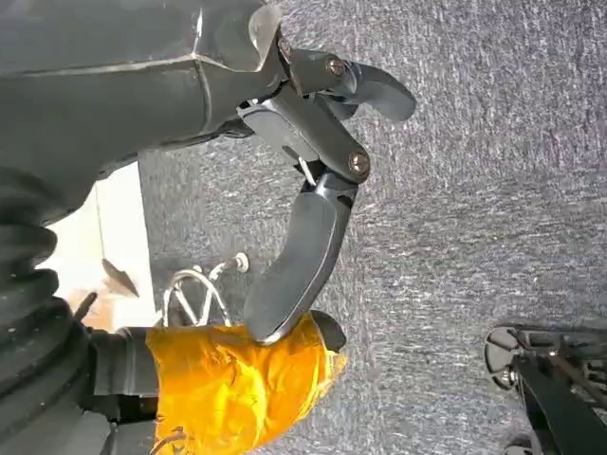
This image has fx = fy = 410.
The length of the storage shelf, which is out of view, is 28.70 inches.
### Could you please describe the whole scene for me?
A dark grey robotic hand with jointed fingers reaches in from the left over a speckled grey surface. One part near the bottom is wrapped in shiny orange-gold film. Some curved metal tubing and a pale area are visible at the left, and a dark mechanical part sits at the lower right.

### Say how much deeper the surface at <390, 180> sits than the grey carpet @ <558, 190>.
Taking the grey carpet @ <558, 190> as the reference, the surface at <390, 180> is farther away by 17.0 cm.

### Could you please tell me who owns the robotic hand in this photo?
Sorry, the photo can't show that.

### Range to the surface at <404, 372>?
From where the picture was taken, the surface at <404, 372> is about 67.3 cm away.

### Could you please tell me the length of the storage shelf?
It is 28.70 inches.

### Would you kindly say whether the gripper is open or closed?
The gripper looks partly open, with its fingers bent.

